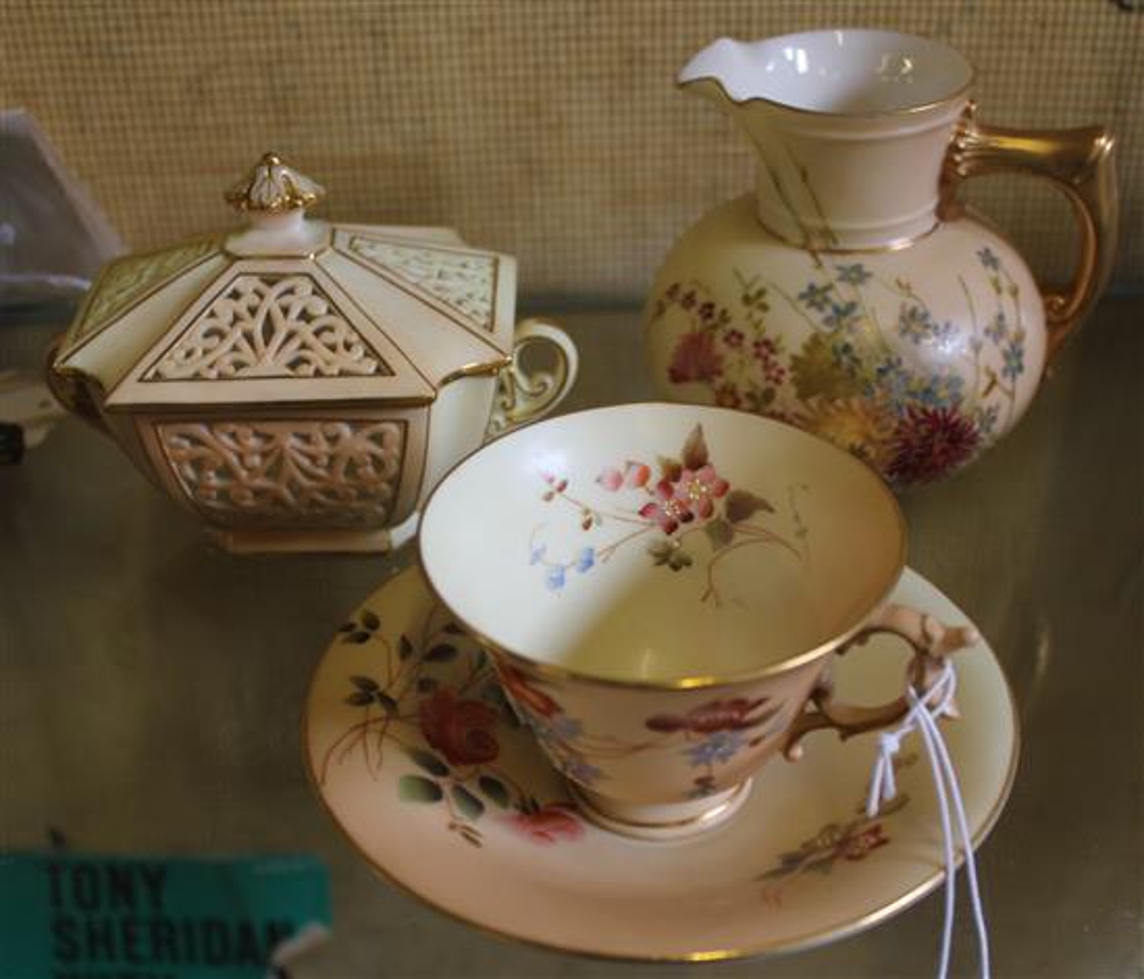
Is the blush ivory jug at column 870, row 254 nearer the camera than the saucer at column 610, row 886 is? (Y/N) N
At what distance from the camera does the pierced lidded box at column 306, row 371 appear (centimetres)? 48.3 centimetres
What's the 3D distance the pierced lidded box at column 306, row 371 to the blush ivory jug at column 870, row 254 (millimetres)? 134 millimetres
